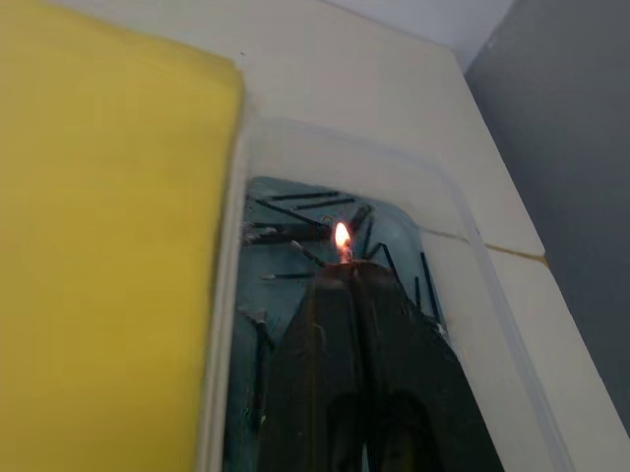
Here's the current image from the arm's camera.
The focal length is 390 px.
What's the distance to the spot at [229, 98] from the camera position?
30.0 cm
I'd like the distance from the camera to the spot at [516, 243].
36.6 cm
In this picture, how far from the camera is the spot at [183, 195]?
22.9 cm
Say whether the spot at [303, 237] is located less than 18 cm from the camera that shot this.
no
